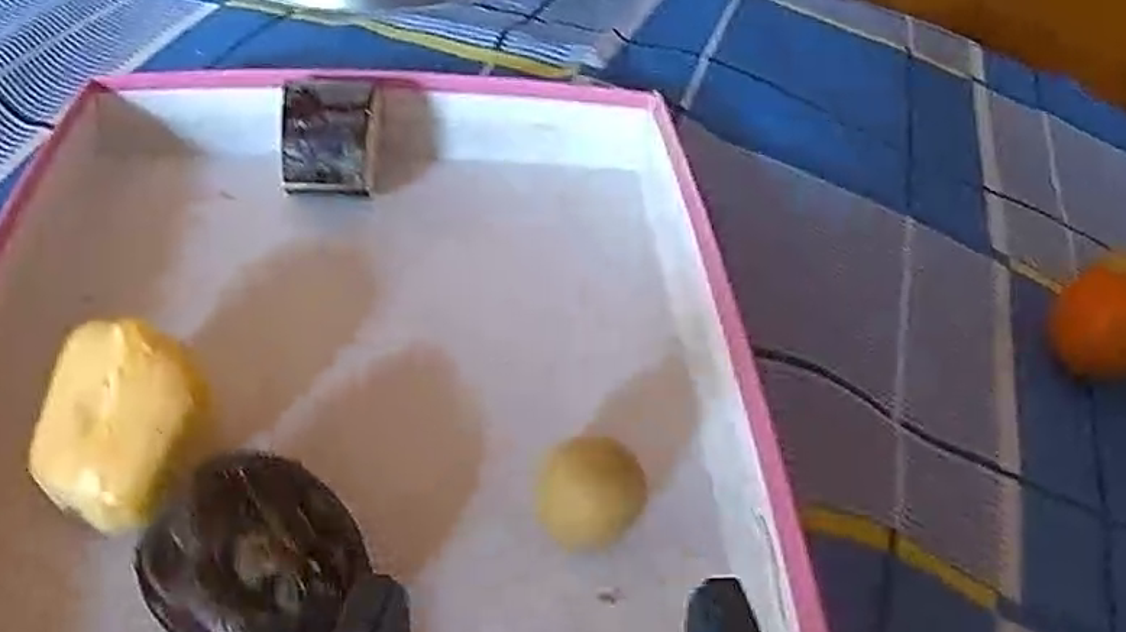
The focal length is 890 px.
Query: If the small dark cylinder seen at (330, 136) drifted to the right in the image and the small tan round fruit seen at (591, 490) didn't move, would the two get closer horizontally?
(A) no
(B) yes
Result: (B) yes
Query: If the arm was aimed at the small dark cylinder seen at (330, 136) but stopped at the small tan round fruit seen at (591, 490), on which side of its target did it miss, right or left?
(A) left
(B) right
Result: (B) right
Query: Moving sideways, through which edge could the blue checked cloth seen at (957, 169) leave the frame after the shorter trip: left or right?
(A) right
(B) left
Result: (A) right
